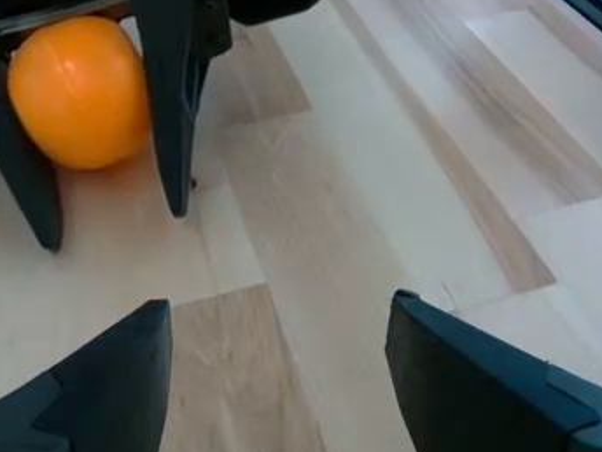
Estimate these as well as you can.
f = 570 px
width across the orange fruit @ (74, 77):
1.7 in
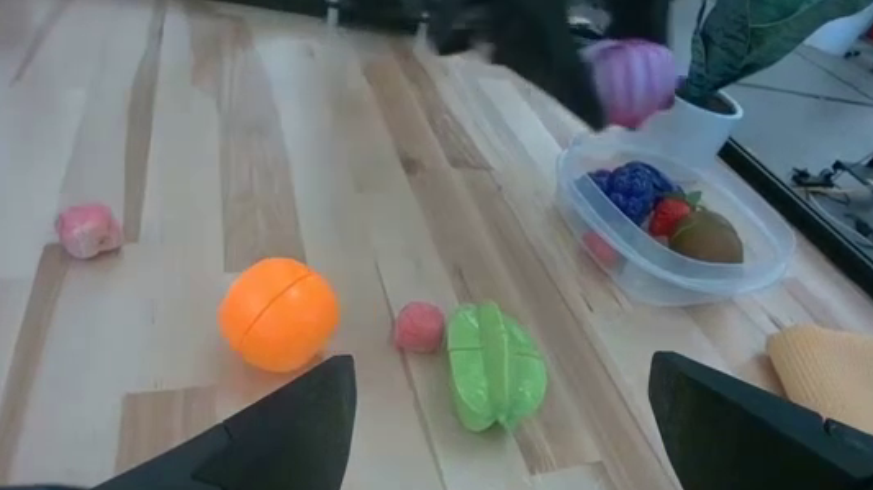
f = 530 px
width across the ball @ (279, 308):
1.9 in
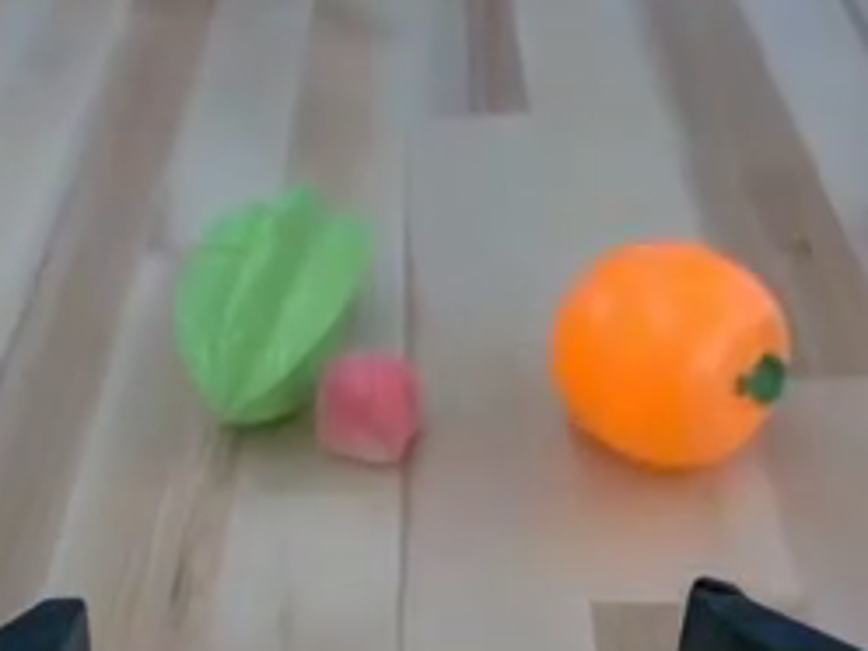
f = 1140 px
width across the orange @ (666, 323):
2.2 in
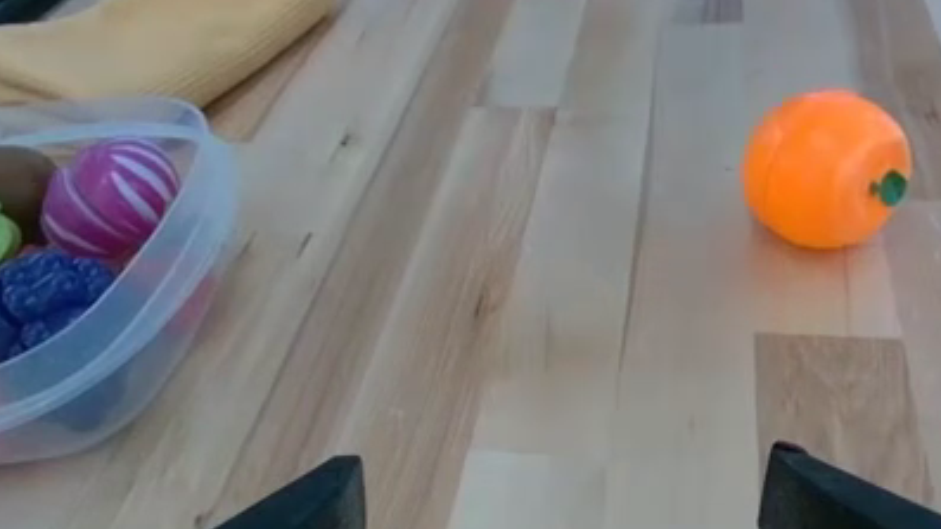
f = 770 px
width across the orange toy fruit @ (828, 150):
2.2 in
